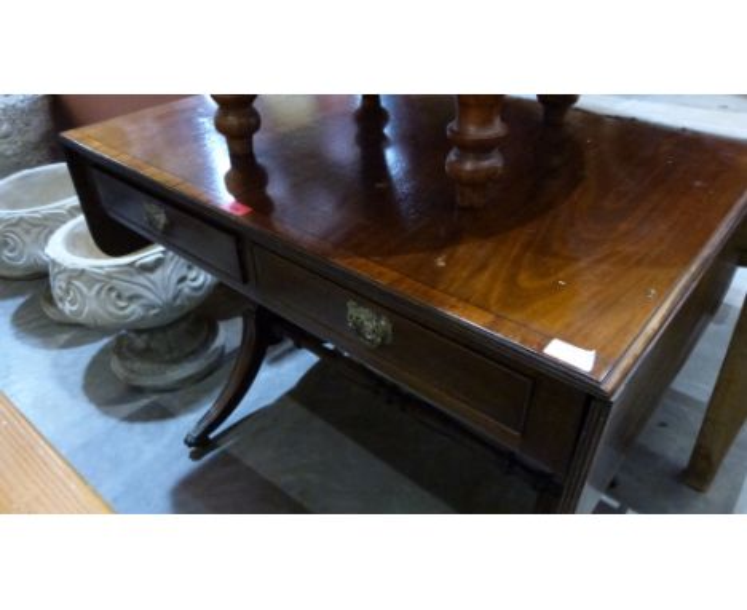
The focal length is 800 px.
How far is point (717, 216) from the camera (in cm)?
104.1
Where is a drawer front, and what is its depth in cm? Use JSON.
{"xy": [399, 347], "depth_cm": 100.5}
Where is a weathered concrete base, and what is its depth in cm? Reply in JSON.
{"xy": [168, 353], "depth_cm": 176.1}
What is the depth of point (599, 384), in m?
0.857
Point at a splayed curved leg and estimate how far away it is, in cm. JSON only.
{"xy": [237, 377], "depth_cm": 159.6}
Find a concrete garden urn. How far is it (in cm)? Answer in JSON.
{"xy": [136, 307], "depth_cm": 161.5}
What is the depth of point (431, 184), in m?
1.110
